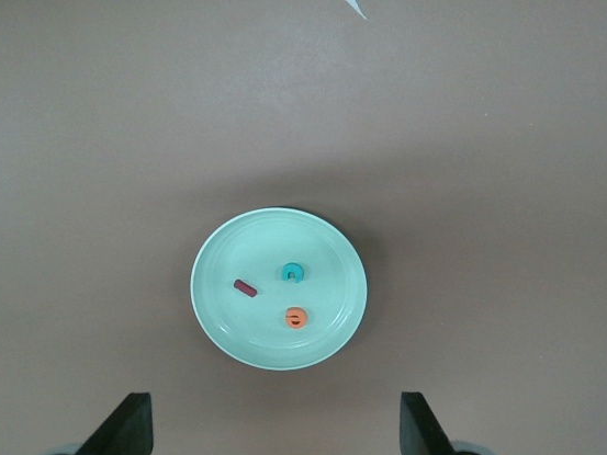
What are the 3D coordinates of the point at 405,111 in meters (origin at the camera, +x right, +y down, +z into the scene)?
(0.107, -0.122, 0.449)

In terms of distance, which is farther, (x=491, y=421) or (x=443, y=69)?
(x=491, y=421)

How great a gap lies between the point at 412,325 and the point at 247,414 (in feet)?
0.80

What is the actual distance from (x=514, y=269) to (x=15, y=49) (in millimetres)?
589

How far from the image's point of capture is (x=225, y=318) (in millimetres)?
501

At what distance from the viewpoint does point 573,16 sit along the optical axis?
16.67 inches

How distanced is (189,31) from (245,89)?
0.08 meters

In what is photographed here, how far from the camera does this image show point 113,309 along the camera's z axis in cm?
51.1

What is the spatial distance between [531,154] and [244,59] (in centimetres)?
32.0

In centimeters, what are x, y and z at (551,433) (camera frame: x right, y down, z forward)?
(32.8, 27.3, 54.8)

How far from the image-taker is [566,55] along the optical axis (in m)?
0.43

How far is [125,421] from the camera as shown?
0.13 metres

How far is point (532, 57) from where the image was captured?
0.43 m

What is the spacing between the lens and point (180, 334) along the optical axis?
0.52m

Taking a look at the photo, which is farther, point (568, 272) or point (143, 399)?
point (568, 272)

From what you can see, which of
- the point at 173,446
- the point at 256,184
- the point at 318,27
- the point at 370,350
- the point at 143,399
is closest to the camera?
the point at 143,399

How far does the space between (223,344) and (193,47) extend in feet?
1.07

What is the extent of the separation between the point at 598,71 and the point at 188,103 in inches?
16.68

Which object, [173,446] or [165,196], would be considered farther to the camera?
[173,446]

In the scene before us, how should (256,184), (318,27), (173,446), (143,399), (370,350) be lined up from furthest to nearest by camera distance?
(173,446), (370,350), (256,184), (318,27), (143,399)

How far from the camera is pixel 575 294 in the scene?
0.50 metres

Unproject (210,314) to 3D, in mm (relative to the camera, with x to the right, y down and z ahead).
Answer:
(-109, 102, 494)

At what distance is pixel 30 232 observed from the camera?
19.22 inches
